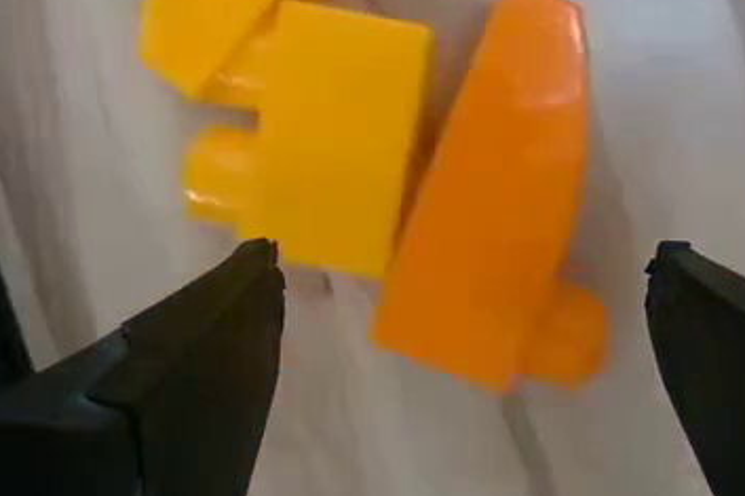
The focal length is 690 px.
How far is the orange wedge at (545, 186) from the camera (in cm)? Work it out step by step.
True span: about 7.8 cm
Edges: (469, 380), (587, 80)
Span in the image = sqrt((587 - 469)^2 + (380 - 80)^2) = 322 px
Distance = focal length * true span / span in the image = 690 * 7.8 / 322 = 16.7 cm
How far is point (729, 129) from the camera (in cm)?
19.1
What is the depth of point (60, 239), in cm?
20.5
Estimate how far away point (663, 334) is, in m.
0.099
